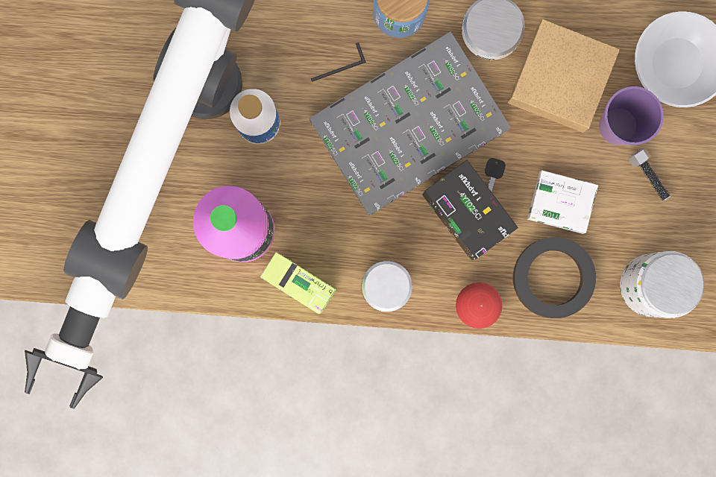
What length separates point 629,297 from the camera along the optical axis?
6.281 ft

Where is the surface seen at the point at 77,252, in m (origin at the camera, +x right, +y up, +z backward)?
(-0.359, -0.018, -1.812)

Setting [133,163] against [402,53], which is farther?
[402,53]

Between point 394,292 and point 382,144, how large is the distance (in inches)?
8.87

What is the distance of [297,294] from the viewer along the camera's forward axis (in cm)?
178.9

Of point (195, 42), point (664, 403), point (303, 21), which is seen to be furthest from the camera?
point (664, 403)

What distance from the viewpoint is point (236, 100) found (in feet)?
6.035

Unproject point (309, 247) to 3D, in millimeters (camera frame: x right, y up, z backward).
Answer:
(-68, -13, -1966)

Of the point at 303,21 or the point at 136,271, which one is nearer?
the point at 136,271

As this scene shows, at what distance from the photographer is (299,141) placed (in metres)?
1.972

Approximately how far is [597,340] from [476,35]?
0.454 metres

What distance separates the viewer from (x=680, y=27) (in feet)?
6.457

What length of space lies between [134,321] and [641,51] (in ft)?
4.305

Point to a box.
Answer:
(563, 76)

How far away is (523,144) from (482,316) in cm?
25.3

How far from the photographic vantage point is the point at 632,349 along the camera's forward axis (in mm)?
2869

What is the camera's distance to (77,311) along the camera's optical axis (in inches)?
72.31

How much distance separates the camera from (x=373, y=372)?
2.865m
